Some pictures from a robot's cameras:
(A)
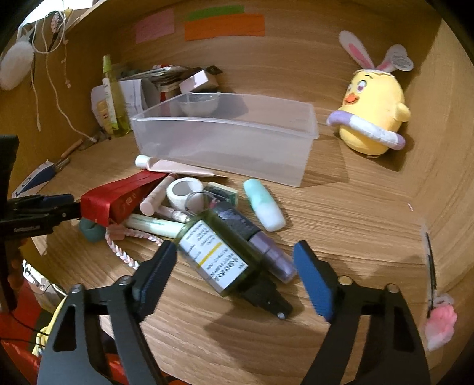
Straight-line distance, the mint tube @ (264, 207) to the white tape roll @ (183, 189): nine centimetres.
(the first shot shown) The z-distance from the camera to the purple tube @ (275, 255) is thirteen centimetres.
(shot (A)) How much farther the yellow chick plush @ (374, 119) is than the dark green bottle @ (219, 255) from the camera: eleven centimetres.
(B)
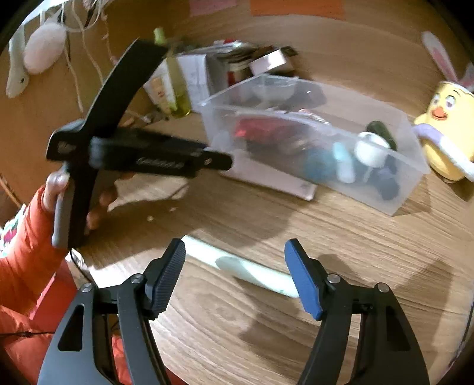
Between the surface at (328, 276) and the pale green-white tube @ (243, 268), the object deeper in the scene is the pale green-white tube @ (243, 268).
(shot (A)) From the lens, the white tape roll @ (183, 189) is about nineteen centimetres away.
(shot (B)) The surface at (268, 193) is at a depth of twenty centimetres.
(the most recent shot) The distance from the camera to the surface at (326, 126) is fourteen centimetres.
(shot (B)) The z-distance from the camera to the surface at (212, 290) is thirteen centimetres.
